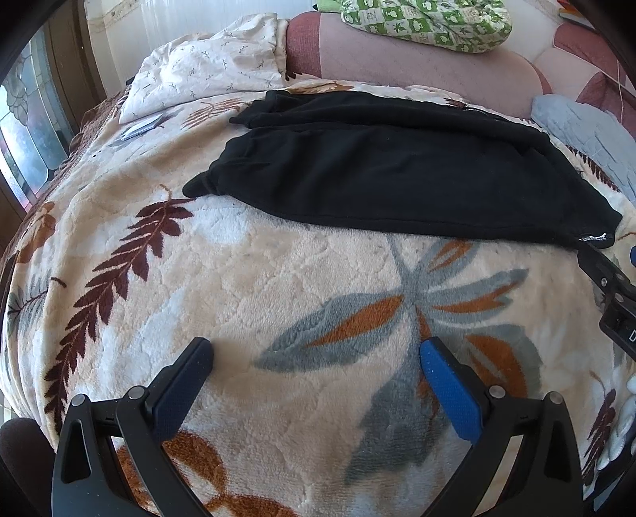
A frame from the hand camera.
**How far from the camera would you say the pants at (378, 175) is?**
17.4 centimetres

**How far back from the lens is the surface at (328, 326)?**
11.3 centimetres

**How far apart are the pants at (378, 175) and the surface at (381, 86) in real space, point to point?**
38.7 centimetres

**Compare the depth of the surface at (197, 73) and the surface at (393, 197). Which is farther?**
The surface at (197, 73)

